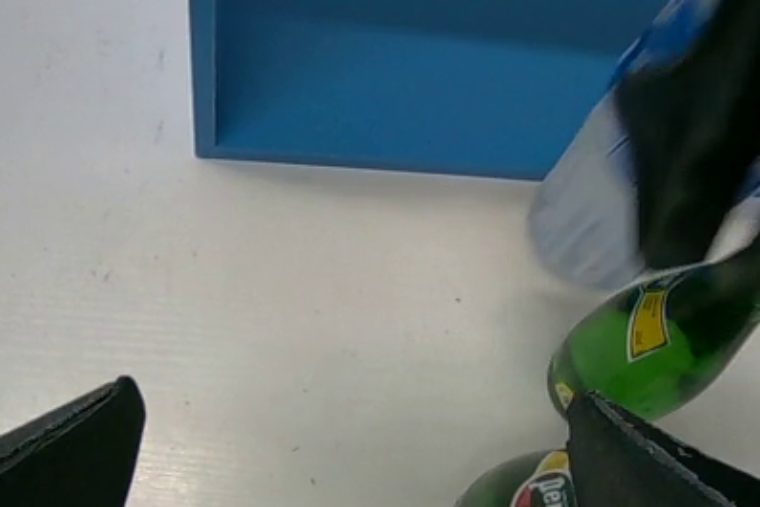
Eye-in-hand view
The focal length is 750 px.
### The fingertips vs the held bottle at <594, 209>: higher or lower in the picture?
Lower.

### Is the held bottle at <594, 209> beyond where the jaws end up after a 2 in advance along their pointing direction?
Yes.

